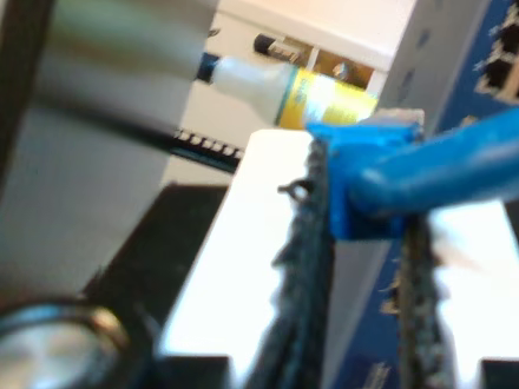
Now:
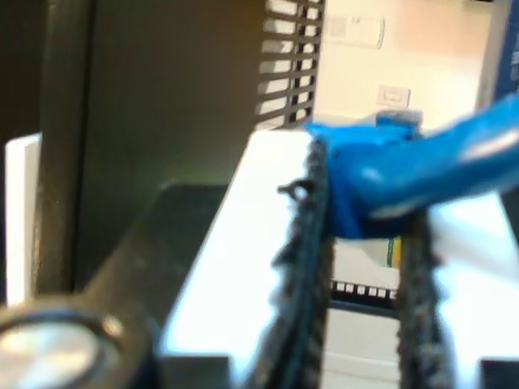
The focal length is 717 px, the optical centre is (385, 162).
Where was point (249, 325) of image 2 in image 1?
on the gripper
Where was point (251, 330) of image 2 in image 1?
on the gripper
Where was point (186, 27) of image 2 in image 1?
out of view
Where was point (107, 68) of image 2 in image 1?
out of view
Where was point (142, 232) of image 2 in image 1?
on the gripper
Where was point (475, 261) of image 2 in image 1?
moved
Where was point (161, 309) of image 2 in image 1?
on the gripper
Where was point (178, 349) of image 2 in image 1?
on the gripper
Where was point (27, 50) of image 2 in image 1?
out of view
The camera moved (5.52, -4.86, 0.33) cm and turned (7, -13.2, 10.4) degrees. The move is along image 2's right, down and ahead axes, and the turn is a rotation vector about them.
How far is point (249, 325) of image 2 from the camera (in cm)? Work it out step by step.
In image 1: it moves with the camera, so can't triangulate
Depth by eye ≈ 6.9 cm
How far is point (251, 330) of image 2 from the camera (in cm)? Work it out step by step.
In image 1: it moves with the camera, so can't triangulate
Depth by eye ≈ 6.8 cm
